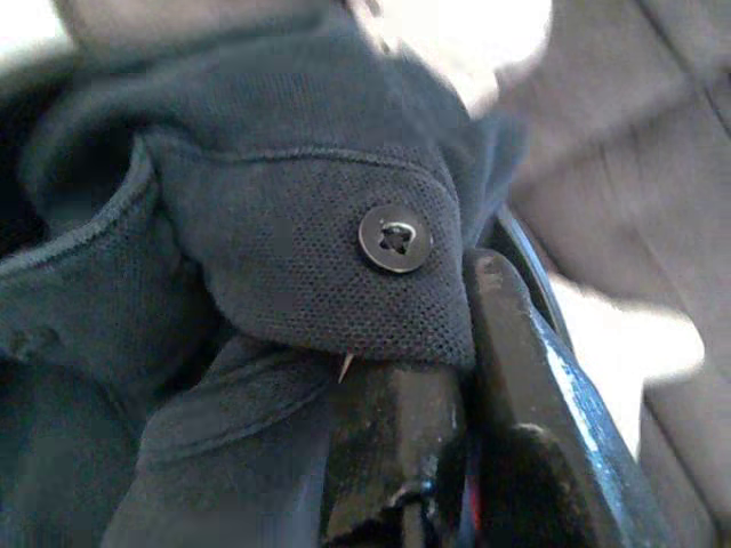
Not the pixel distance, the real one: how far is the spot at <369, 231> from the dark button at <395, 240>?
Answer: 0.4 centimetres.
what's the real distance the spot at <504, 263> to the spot at <221, 103>
Answer: 6.0 centimetres.
Which has the larger depth value, the spot at <154, 285> or the dark button at <395, 240>?
Answer: The spot at <154, 285>.
How far does the camera sit from the spot at <246, 103>?
Answer: 8.5 centimetres.
What's the distance between the spot at <246, 103> and the spot at <159, 312>?
Answer: 4.7 centimetres.
